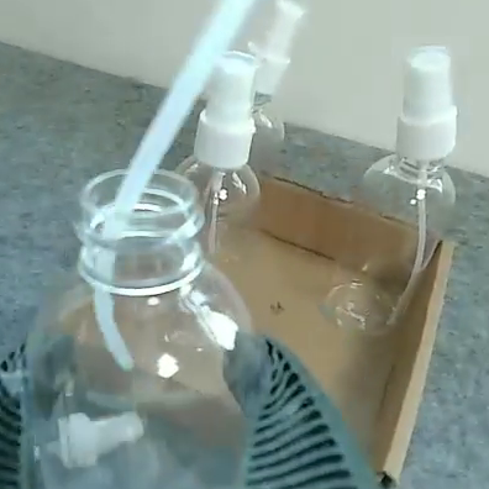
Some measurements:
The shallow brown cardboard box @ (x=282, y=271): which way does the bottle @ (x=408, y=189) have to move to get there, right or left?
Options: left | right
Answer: left
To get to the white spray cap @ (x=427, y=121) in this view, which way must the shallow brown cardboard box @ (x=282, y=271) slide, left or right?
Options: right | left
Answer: right
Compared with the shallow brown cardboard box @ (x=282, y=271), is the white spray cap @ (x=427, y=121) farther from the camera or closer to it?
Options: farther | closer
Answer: closer
